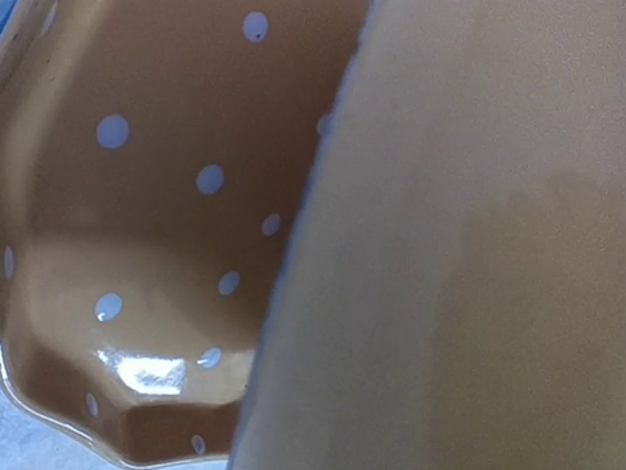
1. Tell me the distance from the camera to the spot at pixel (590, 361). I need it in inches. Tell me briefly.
1.9 in.
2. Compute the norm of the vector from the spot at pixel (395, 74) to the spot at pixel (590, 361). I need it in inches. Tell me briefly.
It comes to 1.7 in.
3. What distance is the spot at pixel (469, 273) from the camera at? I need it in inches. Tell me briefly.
It's roughly 2.2 in from the lens.
